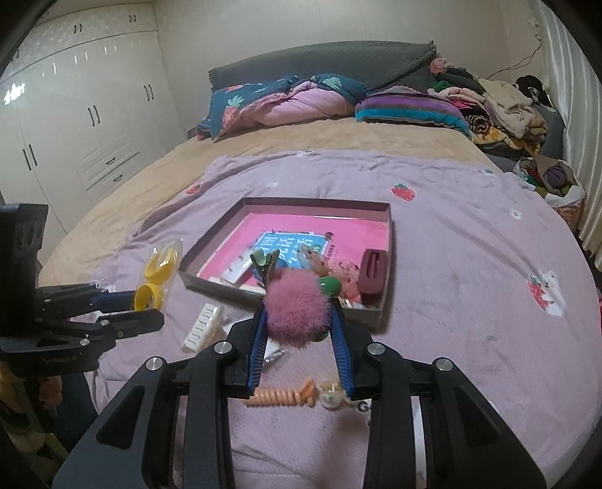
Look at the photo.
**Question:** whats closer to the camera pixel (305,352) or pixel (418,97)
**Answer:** pixel (305,352)

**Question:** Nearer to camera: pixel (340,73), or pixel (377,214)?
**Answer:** pixel (377,214)

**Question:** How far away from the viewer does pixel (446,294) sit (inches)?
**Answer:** 10.0

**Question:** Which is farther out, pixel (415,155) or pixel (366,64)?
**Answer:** pixel (366,64)

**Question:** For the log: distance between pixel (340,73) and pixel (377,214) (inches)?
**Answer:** 71.8

